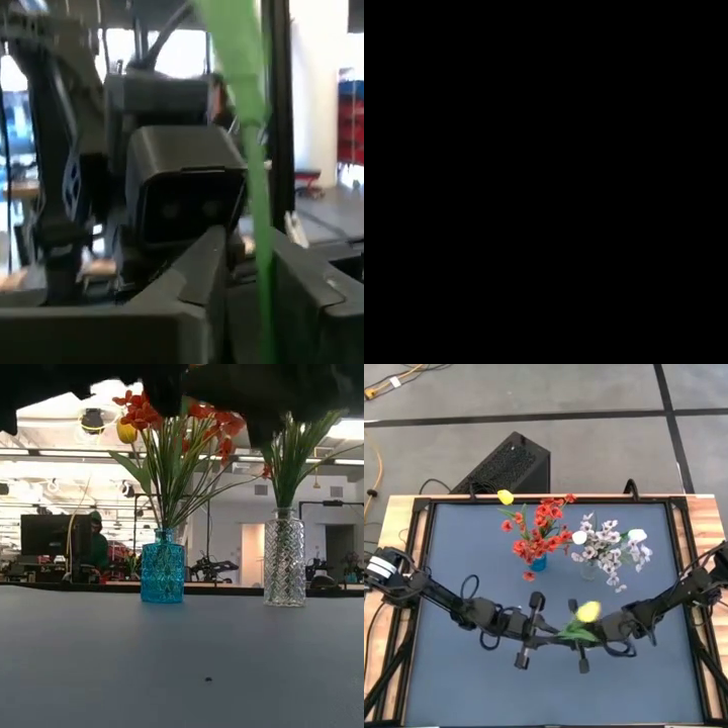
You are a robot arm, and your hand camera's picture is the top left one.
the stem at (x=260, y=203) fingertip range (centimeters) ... 2
